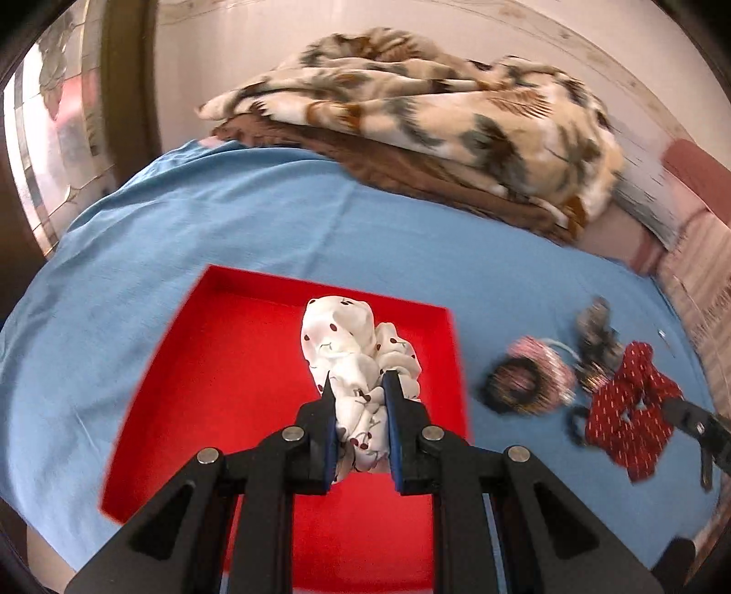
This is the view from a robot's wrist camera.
> Could you estimate how far the red tray at (238, 356) is from the camera, in centimetres?
21.5 cm
> closest to cam between pixel (293, 431) and pixel (350, 318)?
pixel (293, 431)
> Tell which is farther away: pixel (421, 292) or the white scrunchie at (361, 365).
pixel (421, 292)
> Between pixel (590, 250) and pixel (342, 518), which is further from where the shot was taken?
pixel (590, 250)
> Less than 20 cm between the lens and pixel (364, 349)? Answer yes or no.
yes
> How far is pixel (421, 292) located from pixel (350, 318), in centimetres?
20.4 cm
> Judge whether pixel (219, 149) lies more than 75 cm away from the camera. Answer yes or no.
no
> If you measured straight from the red tray at (238, 356) to the white scrunchie at (361, 365) with a ruler, what would you get, in centimetres?
14.8 cm
